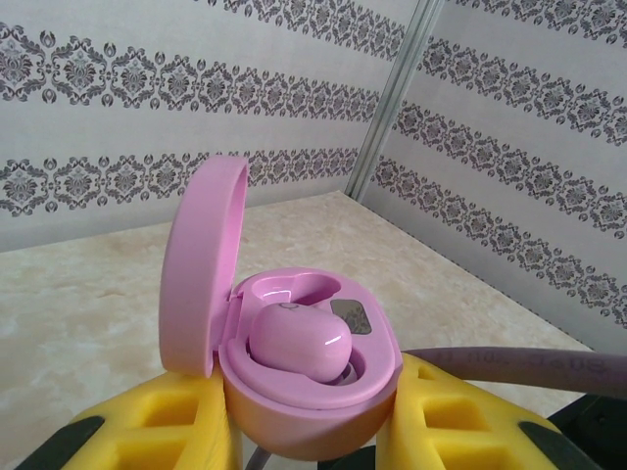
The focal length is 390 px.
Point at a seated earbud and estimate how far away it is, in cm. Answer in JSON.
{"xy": [297, 338], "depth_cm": 7.4}
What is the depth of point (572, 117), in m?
0.669
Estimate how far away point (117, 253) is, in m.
0.495
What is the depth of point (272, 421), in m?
0.069
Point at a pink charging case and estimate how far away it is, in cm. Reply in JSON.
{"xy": [301, 418], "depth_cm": 6.7}
